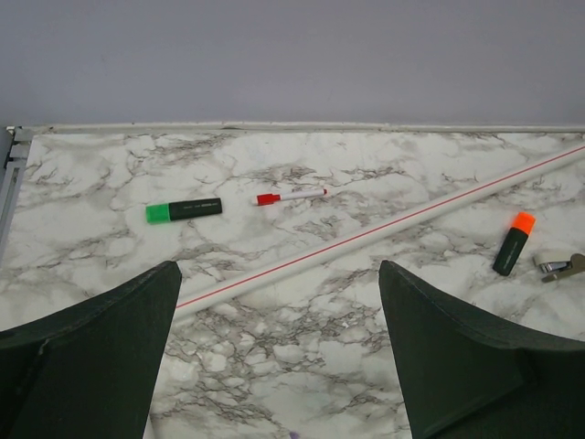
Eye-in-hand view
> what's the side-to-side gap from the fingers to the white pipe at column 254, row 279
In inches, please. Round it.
2 inches to the left
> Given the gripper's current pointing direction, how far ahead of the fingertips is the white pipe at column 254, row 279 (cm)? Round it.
17 centimeters
